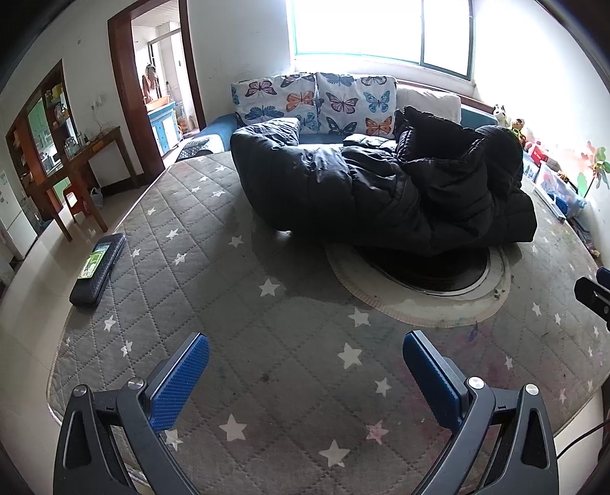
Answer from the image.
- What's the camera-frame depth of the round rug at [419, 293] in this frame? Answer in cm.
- around 25.5 centimetres
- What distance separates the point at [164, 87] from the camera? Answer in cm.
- around 242.4 centimetres
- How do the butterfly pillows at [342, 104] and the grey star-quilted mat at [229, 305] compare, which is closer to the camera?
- the grey star-quilted mat
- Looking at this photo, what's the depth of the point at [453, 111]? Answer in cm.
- around 123.5 centimetres
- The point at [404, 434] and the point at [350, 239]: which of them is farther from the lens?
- the point at [350, 239]
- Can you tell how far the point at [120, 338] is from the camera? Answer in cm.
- around 21.4 centimetres
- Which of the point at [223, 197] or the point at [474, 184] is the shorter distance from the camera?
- the point at [474, 184]
